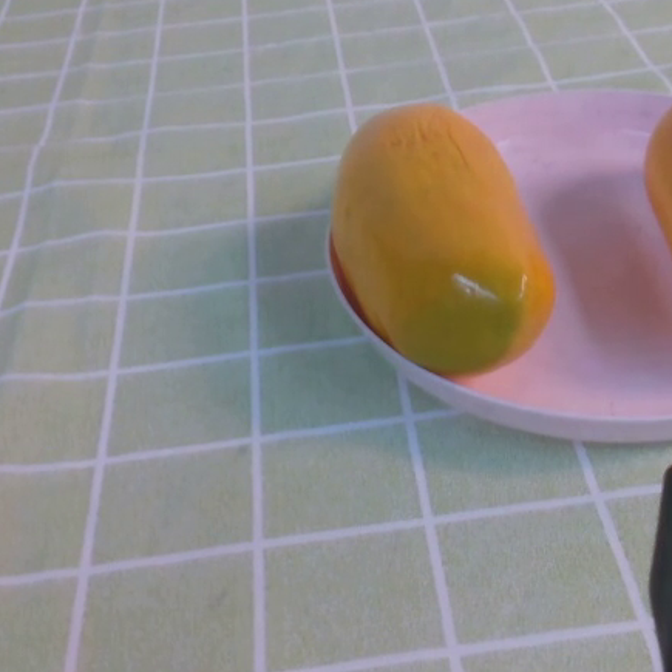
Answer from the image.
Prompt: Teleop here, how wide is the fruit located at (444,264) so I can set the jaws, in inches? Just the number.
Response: 2.4

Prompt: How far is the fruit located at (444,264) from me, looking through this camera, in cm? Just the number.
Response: 26.9

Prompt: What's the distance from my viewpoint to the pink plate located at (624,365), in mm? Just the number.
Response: 300

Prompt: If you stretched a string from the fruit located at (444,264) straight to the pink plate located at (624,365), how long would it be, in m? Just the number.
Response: 0.074

